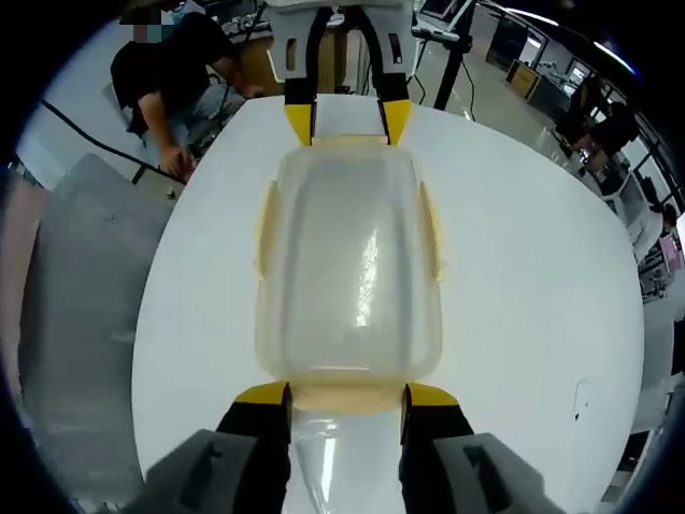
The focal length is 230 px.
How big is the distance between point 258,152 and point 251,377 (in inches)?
10.34

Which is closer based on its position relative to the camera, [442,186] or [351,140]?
[351,140]

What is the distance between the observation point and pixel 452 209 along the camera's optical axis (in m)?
0.229

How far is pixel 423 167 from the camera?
253 millimetres

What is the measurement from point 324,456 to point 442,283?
188 mm

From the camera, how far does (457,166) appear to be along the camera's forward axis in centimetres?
25.9

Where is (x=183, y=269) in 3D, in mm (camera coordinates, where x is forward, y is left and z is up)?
(196, 168, -10)

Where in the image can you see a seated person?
[171,73]

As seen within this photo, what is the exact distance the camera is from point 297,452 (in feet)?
0.438

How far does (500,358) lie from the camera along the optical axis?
16.5 cm

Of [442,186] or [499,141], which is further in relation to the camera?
[499,141]

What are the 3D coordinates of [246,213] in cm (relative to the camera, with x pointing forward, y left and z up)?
(22.2, 10.1, 4.7)

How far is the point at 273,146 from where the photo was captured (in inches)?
10.43

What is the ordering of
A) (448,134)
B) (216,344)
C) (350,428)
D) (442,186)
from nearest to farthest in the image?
1. (350,428)
2. (216,344)
3. (442,186)
4. (448,134)

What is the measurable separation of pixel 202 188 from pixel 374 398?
0.948 ft

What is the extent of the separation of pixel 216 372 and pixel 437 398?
0.578 ft

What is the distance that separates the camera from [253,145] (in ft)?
0.880

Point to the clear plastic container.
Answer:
(347, 269)

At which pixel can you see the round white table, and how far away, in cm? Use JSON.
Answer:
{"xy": [537, 269], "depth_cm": 20.3}

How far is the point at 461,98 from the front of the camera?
5.879ft
